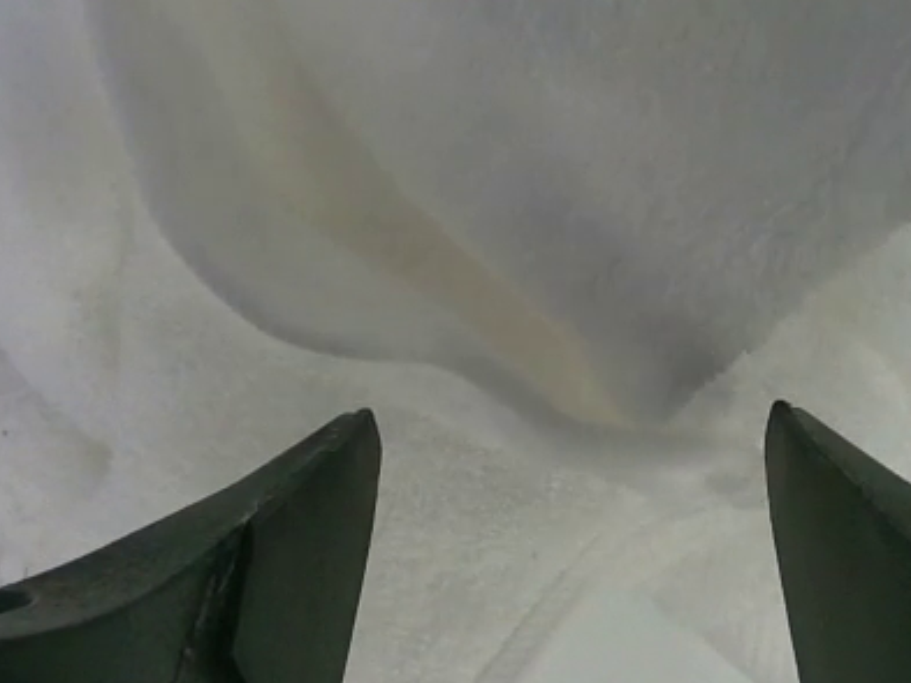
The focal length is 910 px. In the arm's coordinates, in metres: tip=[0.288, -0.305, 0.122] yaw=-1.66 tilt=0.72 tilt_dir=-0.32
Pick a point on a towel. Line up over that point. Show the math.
Towel: pixel (557, 114)
Spot straight below the gripper: (496, 319)
Error right in the image ≈ 0.016 m
Error up in the image ≈ 0.056 m
Image right, in the arm's axes = (cos(yaw), sin(yaw)) = (cos(-1.66), sin(-1.66)) = (-0.089, -0.996)
Image up, in the arm's axes = (-sin(yaw), cos(yaw)) = (0.996, -0.089)
Move = error right × image right + error up × image up = 0.016 × (-0.089, -0.996) + 0.056 × (0.996, -0.089) = (0.054, -0.021) m
Goal = tip + move = (0.288, -0.305) + (0.054, -0.021) = (0.342, -0.326) m
Distance to move = √(0.054² + (-0.021)²) = 0.058 m
Lined up before the move (within 0.02 m)? 0.058 ≥ 0.02, so no
